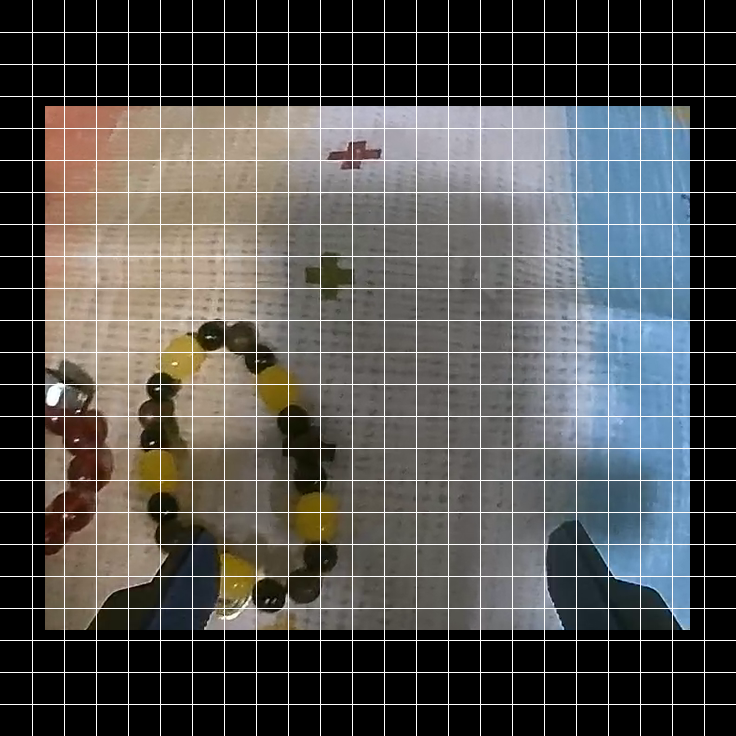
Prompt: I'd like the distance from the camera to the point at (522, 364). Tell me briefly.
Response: It's 17.0 centimeters away.

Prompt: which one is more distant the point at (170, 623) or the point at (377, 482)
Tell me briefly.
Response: The point at (377, 482), I'd say.

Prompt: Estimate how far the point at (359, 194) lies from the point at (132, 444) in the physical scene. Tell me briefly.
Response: roughly 11.6 centimeters

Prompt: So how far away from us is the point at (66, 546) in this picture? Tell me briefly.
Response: Around 16.1 centimeters.

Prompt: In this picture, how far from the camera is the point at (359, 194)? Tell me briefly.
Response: It's about 20.0 centimeters away.

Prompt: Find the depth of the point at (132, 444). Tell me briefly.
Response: 17.3 centimeters from the camera.

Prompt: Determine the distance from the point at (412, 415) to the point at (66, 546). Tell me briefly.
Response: 11.9 centimeters

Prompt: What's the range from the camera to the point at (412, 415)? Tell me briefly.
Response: The point at (412, 415) sits about 16.8 centimeters away.

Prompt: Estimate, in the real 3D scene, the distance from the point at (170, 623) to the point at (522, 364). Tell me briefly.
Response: It's about 12.4 centimeters.

